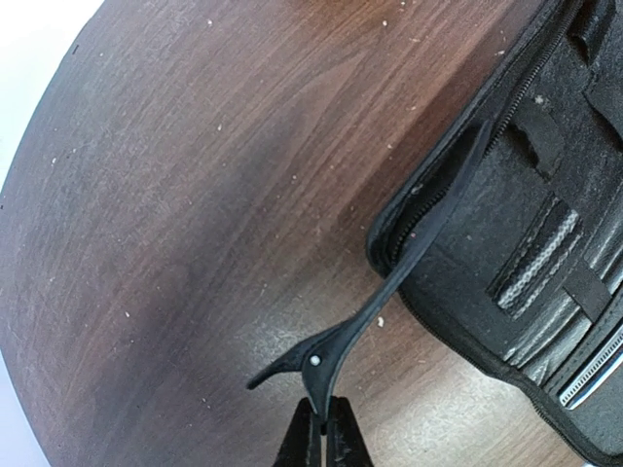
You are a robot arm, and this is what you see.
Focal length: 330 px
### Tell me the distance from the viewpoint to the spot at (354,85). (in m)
I'd say 0.179 m.

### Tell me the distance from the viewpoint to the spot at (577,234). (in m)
I'd say 0.117 m.

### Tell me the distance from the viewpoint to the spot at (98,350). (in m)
I'd say 0.240 m.

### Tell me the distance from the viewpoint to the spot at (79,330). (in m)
I'd say 0.252 m.

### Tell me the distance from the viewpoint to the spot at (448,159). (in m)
I'd say 0.109 m.

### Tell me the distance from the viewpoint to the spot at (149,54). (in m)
I'd say 0.249 m.

